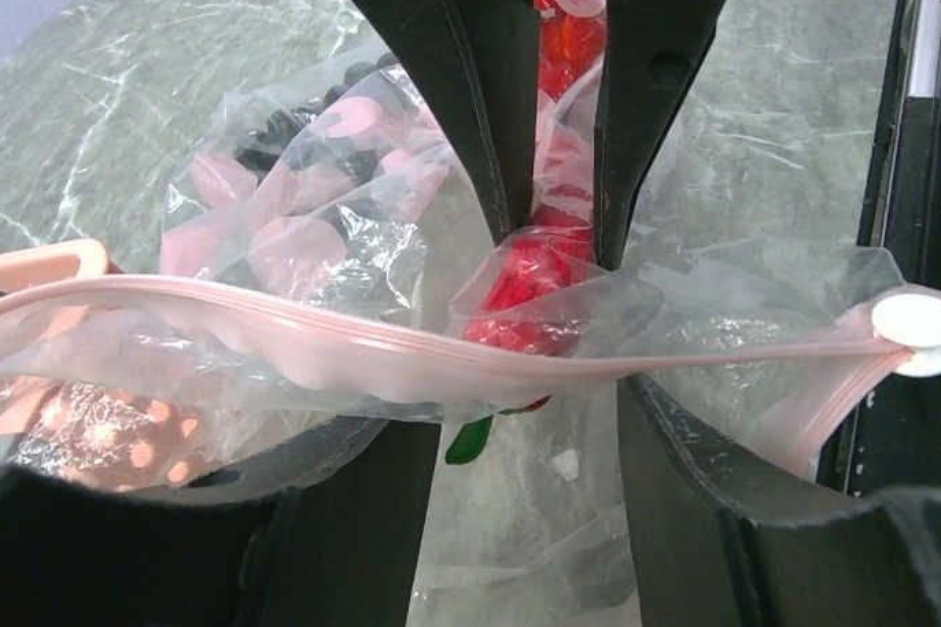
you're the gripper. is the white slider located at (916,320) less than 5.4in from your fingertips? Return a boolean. true
